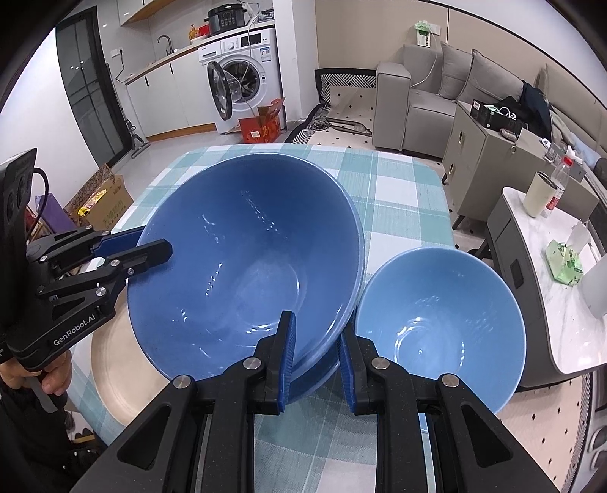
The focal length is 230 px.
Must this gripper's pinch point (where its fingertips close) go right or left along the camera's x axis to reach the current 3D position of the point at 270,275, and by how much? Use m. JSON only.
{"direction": "left", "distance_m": 0.037}

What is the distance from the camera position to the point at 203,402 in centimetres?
6.0

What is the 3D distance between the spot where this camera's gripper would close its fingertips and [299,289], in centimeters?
5.3

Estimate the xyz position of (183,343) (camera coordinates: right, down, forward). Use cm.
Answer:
(-9.2, 5.7, 13.8)

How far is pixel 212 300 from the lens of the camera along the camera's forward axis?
0.181 metres

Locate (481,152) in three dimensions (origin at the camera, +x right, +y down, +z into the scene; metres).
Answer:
(0.558, -0.367, 0.563)

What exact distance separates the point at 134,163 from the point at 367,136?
219.7 centimetres

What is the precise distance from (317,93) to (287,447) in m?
2.174

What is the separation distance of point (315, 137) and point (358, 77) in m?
0.759

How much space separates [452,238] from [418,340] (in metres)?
0.186

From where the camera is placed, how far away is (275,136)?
57.43 inches

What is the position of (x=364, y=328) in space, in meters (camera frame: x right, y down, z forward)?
(0.039, 0.052, 0.174)

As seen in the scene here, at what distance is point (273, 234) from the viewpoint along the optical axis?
194 mm

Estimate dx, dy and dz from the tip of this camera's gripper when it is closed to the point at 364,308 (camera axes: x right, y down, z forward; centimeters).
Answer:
(3.7, -0.1, 4.5)

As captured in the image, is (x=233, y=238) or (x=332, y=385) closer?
(x=233, y=238)

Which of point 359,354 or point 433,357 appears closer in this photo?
point 359,354

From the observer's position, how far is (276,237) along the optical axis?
19.4 cm

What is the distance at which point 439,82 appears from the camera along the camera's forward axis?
113.2 centimetres

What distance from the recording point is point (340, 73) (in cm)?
144.5

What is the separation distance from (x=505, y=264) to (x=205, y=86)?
2.178 metres

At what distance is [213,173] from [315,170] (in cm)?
8.6

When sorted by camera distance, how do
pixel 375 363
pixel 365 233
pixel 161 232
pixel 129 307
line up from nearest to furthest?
pixel 375 363, pixel 129 307, pixel 161 232, pixel 365 233

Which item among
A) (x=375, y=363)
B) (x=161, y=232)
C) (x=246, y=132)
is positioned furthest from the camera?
(x=246, y=132)

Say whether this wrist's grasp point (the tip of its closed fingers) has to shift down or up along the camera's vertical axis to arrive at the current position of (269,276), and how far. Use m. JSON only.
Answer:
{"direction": "up", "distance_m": 0.025}

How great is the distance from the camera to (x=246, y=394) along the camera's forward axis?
6.1 cm

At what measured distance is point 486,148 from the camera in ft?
1.748

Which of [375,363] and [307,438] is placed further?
[307,438]
